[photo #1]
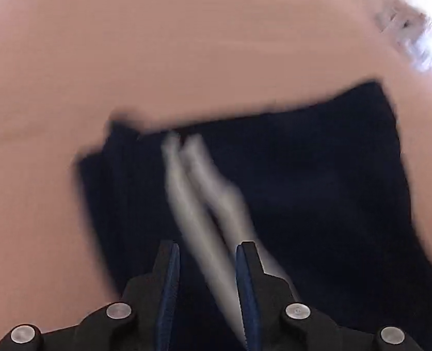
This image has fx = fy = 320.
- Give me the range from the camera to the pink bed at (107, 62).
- 24 centimeters.
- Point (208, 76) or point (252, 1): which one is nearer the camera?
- Point (208, 76).
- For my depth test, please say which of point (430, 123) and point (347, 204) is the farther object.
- Point (430, 123).
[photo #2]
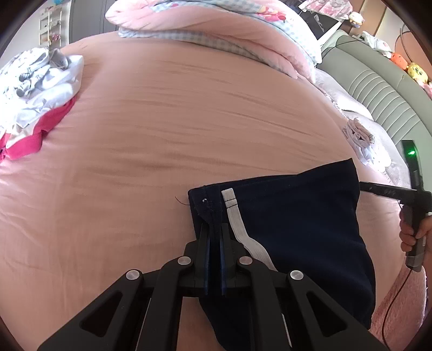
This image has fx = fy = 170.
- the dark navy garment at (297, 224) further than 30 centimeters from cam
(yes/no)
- No.
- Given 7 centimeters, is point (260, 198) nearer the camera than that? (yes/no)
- No.
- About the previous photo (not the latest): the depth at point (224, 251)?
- 17 centimeters.
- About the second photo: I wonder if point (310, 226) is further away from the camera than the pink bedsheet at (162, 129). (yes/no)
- No.
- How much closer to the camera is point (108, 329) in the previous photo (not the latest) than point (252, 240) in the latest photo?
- 7 centimeters.
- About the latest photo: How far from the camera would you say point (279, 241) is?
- 14 centimeters.
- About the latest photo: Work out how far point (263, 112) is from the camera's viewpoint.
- 28 centimeters.
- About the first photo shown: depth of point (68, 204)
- 17 centimeters.
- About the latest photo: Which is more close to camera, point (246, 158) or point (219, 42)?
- Point (246, 158).
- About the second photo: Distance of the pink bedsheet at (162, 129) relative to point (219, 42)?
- 60 centimeters.
